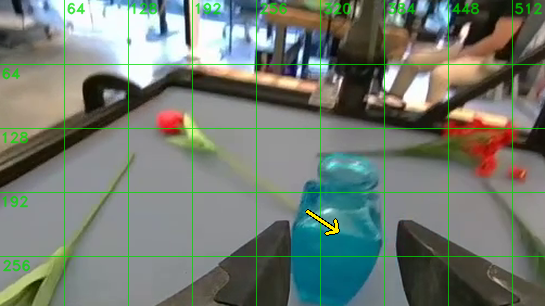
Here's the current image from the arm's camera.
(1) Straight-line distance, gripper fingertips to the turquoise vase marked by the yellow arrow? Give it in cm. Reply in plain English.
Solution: My estimate: 14.5 cm.
